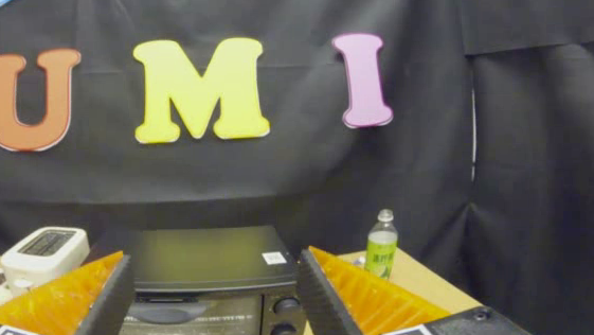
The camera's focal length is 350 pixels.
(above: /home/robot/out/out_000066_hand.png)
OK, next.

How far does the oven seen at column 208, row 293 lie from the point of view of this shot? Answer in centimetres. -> I'd estimate 41.3cm.
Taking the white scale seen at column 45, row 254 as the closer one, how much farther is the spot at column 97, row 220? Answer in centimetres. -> 29.2cm, approximately.
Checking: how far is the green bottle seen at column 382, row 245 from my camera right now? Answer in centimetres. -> The depth is 66.6cm.
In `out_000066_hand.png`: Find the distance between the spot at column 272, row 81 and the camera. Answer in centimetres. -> Its depth is about 93.9cm.
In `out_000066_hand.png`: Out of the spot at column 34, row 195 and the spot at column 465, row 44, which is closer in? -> The spot at column 34, row 195 is closest.
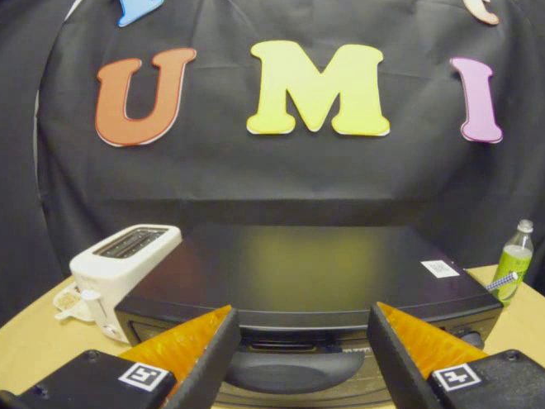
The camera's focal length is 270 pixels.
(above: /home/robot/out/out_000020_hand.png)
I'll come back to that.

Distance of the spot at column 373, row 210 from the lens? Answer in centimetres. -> Estimated at 62.0cm.
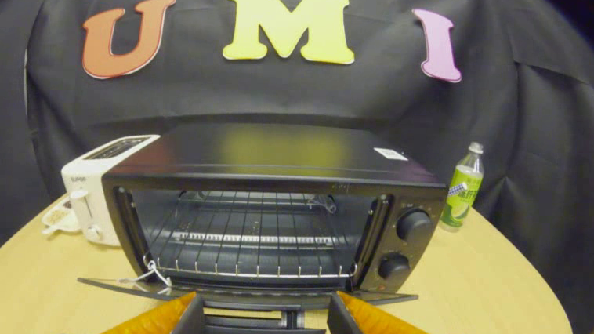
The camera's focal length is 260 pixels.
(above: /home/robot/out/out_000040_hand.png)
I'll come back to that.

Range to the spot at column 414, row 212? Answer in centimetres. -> That's 22.3cm.
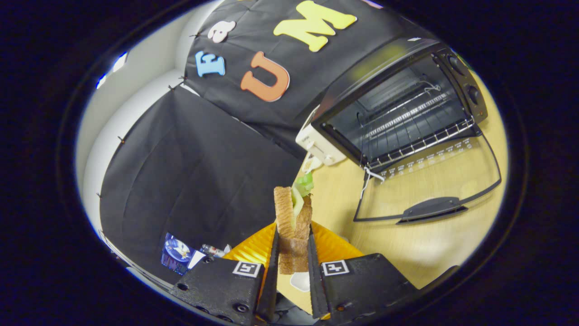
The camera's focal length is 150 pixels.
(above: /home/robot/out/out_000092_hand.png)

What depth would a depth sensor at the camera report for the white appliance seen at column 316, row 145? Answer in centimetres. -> Close to 42.8cm.
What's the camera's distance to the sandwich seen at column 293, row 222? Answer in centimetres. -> About 12.0cm.
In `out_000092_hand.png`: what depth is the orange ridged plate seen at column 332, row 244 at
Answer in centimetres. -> I'd estimate 9.5cm.
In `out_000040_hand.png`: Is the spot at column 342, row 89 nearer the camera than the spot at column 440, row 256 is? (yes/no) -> no
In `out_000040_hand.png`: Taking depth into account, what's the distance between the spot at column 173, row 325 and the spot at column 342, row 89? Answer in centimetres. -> Roughly 68.6cm.
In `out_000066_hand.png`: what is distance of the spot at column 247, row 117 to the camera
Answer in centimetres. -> Close to 91.3cm.
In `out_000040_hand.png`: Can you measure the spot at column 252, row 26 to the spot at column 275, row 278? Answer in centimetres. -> That's roughly 68.9cm.
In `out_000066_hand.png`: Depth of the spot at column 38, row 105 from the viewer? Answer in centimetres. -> It's 72.1cm away.
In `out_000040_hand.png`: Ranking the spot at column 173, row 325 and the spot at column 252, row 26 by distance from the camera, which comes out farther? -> Probably the spot at column 252, row 26.
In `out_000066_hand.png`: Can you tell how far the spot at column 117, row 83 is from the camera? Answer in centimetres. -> The camera is 79.7cm from the spot at column 117, row 83.
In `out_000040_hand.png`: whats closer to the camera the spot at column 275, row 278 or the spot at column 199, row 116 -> The spot at column 275, row 278, by the look of it.
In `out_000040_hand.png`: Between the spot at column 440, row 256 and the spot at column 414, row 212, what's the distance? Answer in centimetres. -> It comes to 23.9cm.
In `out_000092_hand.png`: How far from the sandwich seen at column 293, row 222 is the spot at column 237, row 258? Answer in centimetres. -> I get 6.0cm.
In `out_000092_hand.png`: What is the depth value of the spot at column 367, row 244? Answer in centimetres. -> Roughly 19.7cm from the viewpoint.
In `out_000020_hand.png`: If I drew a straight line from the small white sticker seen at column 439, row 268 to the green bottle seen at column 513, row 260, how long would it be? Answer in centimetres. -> Best guess: 25.0cm.
